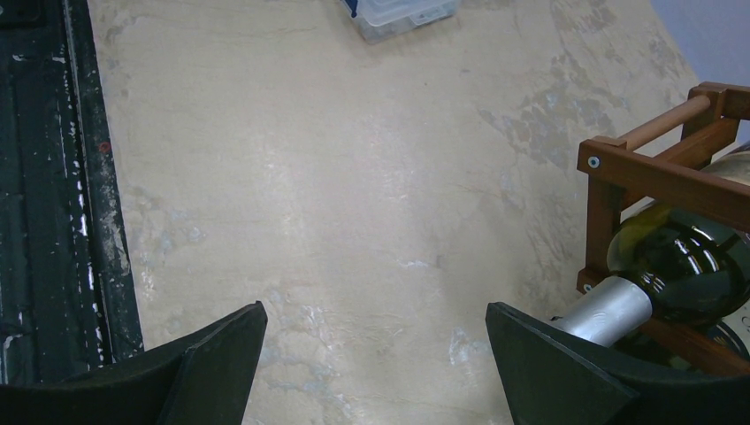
Which of the image's two halves, left or right, should you print if you want the part of the wine rack at column 631, row 176 out of the print?
Answer: Left
Would a gripper starting at the left edge of the image have more or less risk of hitting the wine rack at column 631, row 176 than one at the right edge?
Answer: Less
